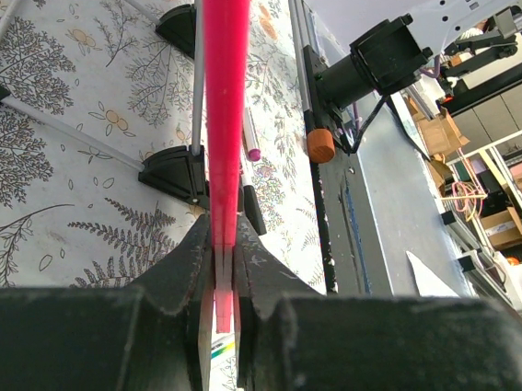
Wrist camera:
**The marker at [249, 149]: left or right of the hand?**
right

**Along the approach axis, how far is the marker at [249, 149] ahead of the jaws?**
0.158m

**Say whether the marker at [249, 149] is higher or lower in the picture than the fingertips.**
higher

